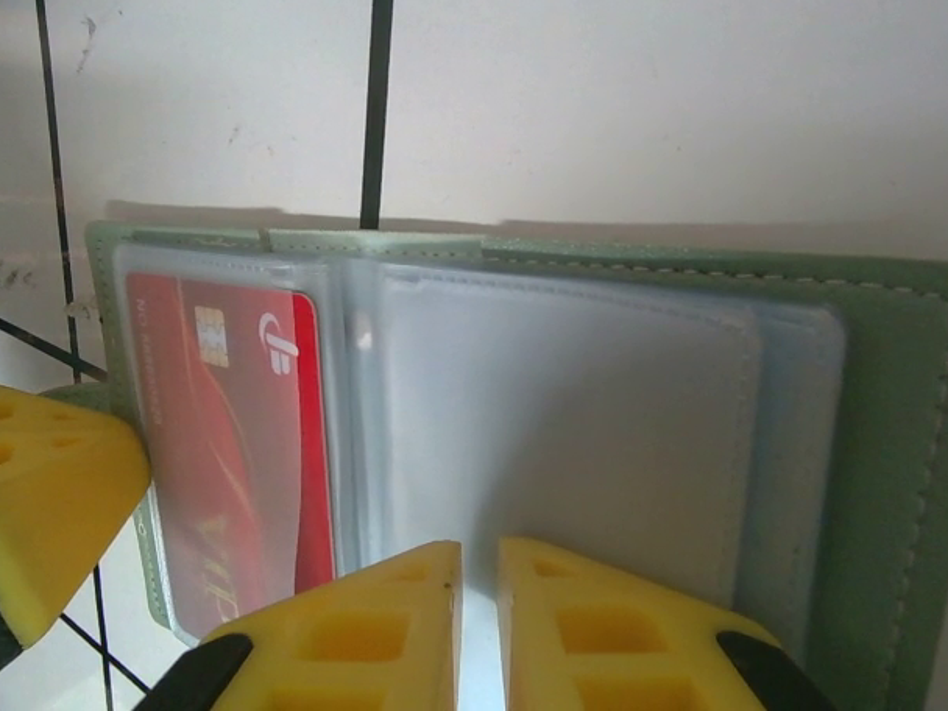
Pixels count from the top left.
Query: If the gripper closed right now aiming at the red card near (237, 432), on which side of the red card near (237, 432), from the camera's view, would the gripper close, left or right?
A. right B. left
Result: A
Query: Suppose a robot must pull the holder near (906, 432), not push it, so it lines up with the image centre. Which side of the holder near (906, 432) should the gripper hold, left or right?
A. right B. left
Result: B
